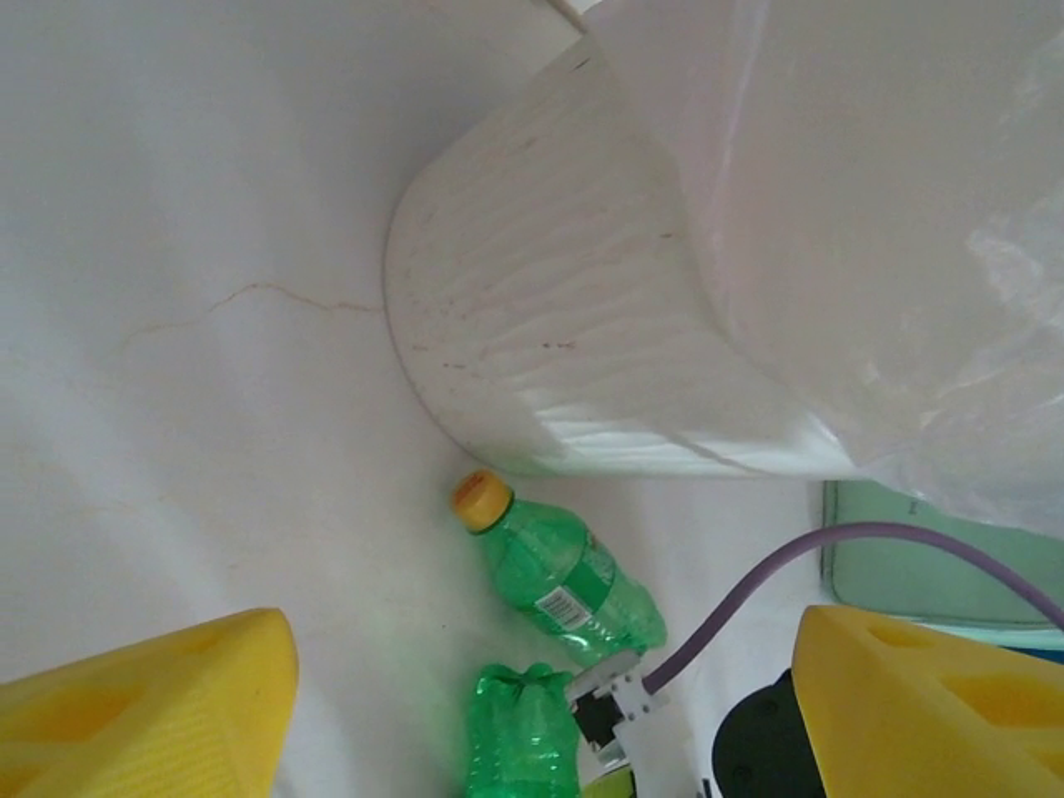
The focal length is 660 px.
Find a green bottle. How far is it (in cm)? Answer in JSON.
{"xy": [556, 574], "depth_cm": 34.2}
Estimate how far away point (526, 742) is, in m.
0.312
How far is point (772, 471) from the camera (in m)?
0.268
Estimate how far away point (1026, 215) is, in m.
0.143
